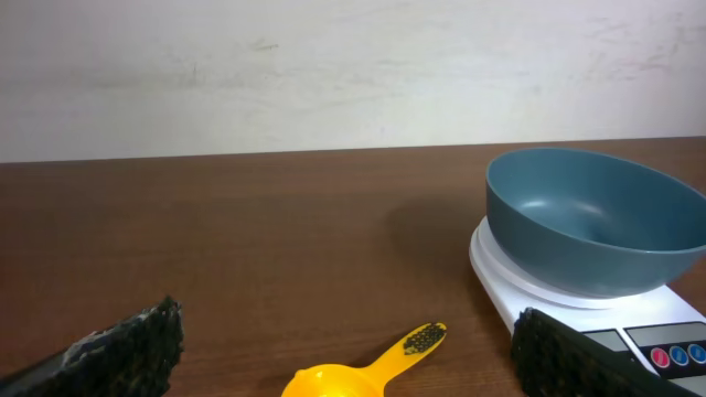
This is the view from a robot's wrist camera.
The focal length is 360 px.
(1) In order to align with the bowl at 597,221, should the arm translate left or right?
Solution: Right.
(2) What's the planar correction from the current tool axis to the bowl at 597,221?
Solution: 24.2 cm right and 10.3 cm down.
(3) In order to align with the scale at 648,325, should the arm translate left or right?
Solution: Right.
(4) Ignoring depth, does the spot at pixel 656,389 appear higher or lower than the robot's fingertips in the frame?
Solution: Lower.
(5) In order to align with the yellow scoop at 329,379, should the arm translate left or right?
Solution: Left.
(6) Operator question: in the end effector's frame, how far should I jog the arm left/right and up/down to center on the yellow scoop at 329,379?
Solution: 1.5 cm left and 13.1 cm down.
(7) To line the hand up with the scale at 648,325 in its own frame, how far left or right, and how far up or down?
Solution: 22.8 cm right and 13.7 cm down.
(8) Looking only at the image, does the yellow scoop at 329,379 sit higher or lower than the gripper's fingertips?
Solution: Lower.
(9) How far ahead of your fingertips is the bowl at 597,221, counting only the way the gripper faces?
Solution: Roughly 23.7 cm.
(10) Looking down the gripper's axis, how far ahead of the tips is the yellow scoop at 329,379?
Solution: Roughly 8.3 cm.
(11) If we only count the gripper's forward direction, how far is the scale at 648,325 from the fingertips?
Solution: Roughly 13.3 cm.
